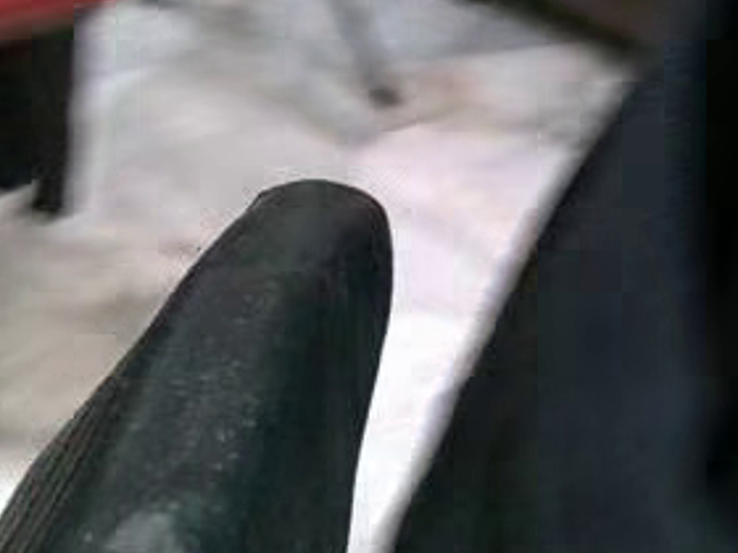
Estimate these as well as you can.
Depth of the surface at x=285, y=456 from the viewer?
6.4 centimetres
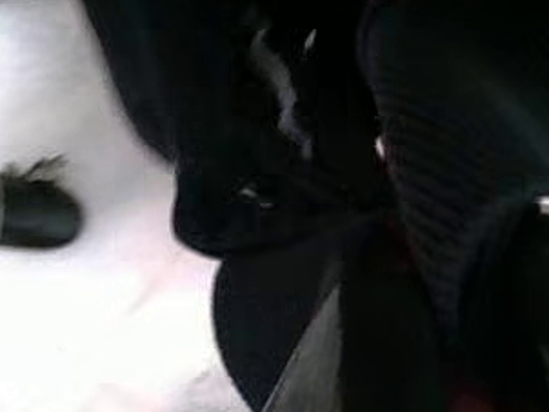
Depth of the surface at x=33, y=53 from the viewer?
70.2 centimetres
